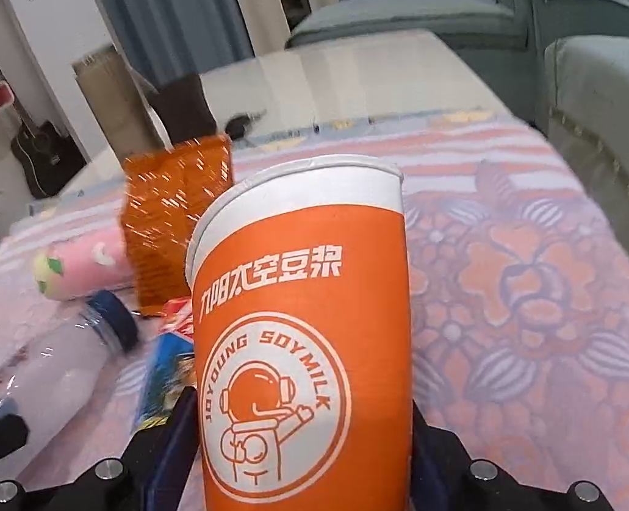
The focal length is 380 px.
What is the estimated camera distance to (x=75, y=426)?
0.578 feet

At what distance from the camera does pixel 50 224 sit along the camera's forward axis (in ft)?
1.426

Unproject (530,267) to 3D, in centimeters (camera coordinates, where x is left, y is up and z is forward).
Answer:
(-11.8, -0.3, 18.3)

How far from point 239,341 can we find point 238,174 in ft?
0.942

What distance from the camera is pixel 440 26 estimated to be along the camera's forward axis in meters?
0.900

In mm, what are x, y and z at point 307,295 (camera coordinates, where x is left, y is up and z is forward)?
(2, -10, 91)

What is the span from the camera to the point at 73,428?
0.175 meters

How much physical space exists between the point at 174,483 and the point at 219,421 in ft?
0.068

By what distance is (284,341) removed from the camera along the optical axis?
86 mm

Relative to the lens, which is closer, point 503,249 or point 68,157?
point 503,249

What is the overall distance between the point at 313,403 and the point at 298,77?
0.657 metres

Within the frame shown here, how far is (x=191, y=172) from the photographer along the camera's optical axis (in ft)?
0.731

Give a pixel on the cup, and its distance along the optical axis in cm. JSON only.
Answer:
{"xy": [305, 372], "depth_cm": 8.3}

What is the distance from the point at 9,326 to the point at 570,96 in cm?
108.3

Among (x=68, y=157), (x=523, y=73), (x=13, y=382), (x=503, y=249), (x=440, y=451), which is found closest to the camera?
(x=440, y=451)

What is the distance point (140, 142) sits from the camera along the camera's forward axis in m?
0.468

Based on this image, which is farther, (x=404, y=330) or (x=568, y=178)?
(x=568, y=178)

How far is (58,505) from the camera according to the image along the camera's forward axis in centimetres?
5.5
